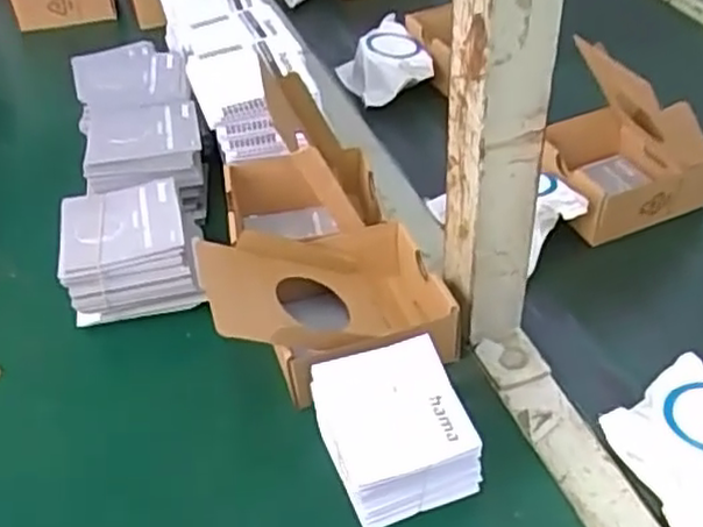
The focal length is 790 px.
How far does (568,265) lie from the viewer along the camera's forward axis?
0.61 metres

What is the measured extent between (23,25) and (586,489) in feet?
2.65

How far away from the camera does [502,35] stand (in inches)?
15.20

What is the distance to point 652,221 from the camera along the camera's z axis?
2.032 feet

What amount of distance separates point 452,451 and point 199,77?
14.62 inches

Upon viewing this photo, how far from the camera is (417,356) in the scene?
438mm

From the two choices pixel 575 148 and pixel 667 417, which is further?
pixel 575 148

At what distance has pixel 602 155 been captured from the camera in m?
0.68

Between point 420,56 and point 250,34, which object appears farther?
point 420,56

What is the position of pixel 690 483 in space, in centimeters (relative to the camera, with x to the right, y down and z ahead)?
(18.9, 12.2, 42.9)

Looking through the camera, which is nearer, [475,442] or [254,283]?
[475,442]

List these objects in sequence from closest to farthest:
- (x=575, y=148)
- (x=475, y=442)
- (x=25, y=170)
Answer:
(x=475, y=442)
(x=575, y=148)
(x=25, y=170)

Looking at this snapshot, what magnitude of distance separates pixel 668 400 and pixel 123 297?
1.147 feet

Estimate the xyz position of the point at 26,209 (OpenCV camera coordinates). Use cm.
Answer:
(-48.8, -7.9, 119.1)

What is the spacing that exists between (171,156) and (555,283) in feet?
1.01

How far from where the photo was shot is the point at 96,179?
0.59m

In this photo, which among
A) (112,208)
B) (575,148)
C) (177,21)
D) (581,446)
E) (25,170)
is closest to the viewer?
(581,446)

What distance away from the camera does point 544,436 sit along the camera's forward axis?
468 millimetres

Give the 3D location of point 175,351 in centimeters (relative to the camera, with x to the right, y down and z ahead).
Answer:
(-12.3, 6.2, 54.9)

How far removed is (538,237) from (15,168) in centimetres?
89.2

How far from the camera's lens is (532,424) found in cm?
47.5

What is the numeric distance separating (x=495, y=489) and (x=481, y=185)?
171 millimetres

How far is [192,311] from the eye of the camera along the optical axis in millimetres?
554
